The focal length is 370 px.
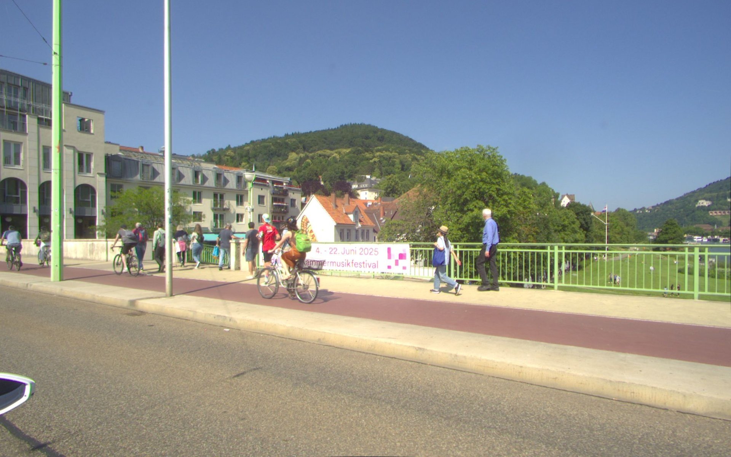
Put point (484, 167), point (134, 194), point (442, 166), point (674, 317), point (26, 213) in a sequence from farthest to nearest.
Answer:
point (26, 213) > point (134, 194) > point (442, 166) > point (484, 167) > point (674, 317)

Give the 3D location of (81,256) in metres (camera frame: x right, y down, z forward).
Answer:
(-15.75, 1.10, 20.69)

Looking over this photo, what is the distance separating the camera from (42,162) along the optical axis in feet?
121

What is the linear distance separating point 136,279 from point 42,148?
1444 inches

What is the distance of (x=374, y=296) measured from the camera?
7.99 meters

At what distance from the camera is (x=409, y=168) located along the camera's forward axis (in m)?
36.1

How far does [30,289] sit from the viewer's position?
35.9 feet

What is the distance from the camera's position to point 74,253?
21172 millimetres

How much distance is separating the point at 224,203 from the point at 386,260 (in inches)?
2071

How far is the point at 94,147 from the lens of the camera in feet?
133

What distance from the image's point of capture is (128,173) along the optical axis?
44.2 m

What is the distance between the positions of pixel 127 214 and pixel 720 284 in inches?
1629

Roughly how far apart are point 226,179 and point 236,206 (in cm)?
390

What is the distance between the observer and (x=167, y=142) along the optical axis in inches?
332

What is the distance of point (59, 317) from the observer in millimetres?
7324

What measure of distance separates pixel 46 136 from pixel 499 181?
142 ft

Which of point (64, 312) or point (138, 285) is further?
point (138, 285)

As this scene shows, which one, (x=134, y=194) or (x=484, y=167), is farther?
(x=134, y=194)

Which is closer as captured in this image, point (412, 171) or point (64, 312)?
point (64, 312)

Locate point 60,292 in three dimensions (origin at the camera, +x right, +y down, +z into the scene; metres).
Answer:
(-8.27, 1.48, 10.12)

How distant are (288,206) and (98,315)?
55.2m

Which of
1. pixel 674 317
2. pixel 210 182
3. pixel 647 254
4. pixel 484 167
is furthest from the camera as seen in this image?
pixel 210 182

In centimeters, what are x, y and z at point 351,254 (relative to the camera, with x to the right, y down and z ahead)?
(-43, 57, 1152)
